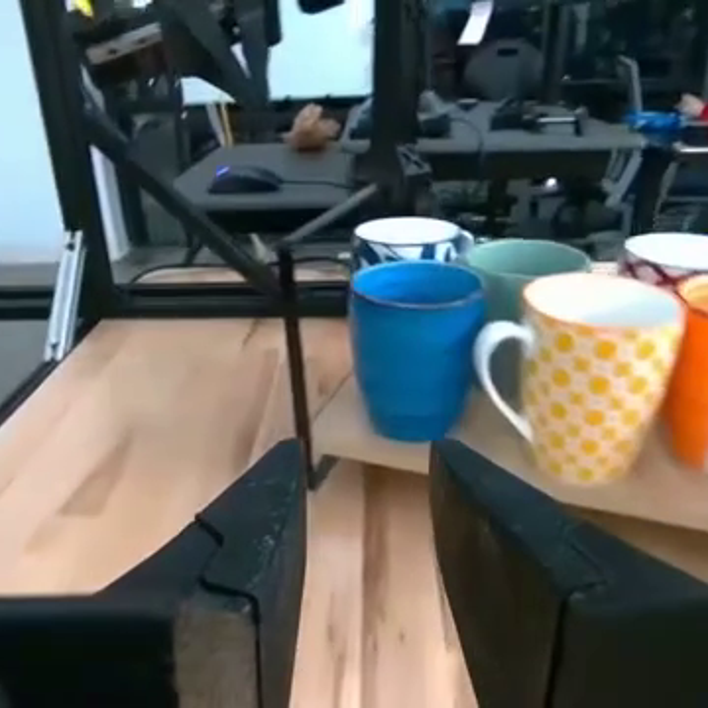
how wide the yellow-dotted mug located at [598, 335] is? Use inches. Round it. 4 inches
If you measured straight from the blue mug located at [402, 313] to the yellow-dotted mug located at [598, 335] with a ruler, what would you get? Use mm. 105 millimetres
